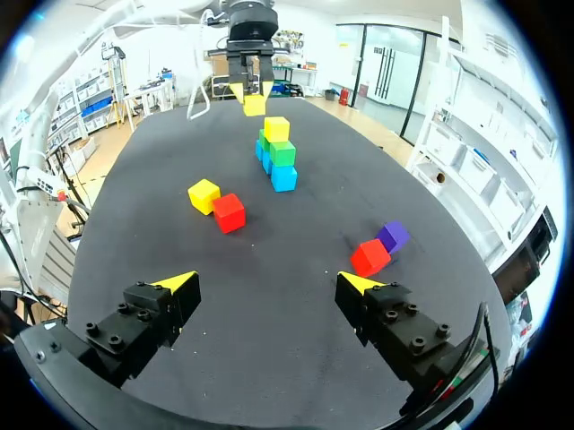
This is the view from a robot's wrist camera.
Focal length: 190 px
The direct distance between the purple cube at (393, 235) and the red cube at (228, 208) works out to 19.8 centimeters.
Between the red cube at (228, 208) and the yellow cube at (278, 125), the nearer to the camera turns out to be the red cube.
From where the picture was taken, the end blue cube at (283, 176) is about 26.5 centimeters away.
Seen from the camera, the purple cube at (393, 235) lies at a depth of 19.6 centimeters.
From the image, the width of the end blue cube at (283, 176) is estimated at 3.6 centimeters.
